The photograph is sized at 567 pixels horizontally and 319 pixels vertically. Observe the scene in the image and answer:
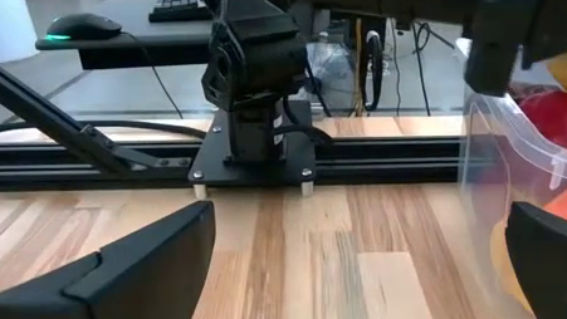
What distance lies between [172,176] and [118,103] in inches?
104.16

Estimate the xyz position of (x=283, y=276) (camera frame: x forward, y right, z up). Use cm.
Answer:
(32.0, 0.1, -9.0)

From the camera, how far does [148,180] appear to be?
1.437 feet

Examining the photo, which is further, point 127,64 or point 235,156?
point 127,64

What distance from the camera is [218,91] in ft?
1.268

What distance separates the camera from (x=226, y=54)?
1.166 feet

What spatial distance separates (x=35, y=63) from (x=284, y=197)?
3999 millimetres

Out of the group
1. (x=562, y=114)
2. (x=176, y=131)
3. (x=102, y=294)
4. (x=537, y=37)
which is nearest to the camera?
(x=102, y=294)

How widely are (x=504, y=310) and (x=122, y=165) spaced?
0.367 m

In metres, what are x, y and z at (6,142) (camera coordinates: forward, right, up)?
(0.500, -0.316, 0.020)

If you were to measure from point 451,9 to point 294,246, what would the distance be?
0.222 metres

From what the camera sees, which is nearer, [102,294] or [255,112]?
[102,294]

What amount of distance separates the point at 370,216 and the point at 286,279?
110 mm

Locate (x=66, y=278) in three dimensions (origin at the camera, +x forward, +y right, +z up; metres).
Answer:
(0.069, -0.035, -0.019)

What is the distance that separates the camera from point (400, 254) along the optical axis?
335mm

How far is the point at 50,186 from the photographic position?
17.46 inches

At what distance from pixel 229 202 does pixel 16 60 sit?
13.227 ft

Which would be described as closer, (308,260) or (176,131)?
(308,260)

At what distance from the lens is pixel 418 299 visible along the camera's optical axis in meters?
0.291

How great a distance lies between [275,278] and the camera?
0.319 m

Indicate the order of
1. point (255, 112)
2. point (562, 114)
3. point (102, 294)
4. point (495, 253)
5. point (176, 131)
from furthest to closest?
1. point (176, 131)
2. point (255, 112)
3. point (495, 253)
4. point (562, 114)
5. point (102, 294)

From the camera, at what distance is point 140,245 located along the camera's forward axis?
81mm

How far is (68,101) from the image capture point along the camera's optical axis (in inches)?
115.29
